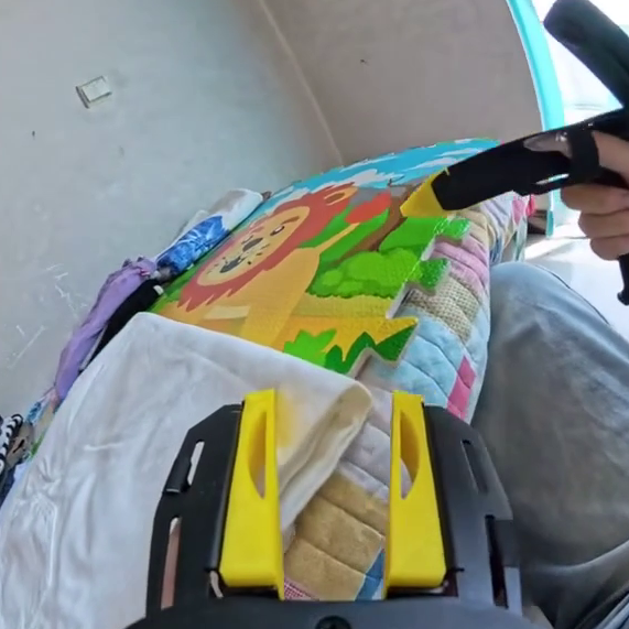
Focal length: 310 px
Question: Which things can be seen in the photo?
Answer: Two black and yellow grippers, a hand, a leg in grey-blue trousers, a white cloth, a lion mat, a patchwork cover, a pile of clothes and a wall switch.

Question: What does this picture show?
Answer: A black and yellow gripper is held over a bed with a patchwork cover, a white cloth and a colourful cartoon mat, while a hand holds a second gripper at the right.

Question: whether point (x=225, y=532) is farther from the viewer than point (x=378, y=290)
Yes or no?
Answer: no

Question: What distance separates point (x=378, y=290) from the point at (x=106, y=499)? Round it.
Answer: 15 in

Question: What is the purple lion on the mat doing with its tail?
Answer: The lion isn't purple; it's orange and red.

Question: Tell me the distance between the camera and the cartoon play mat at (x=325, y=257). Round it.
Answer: 18 in

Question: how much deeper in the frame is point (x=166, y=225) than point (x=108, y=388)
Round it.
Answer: 34 in

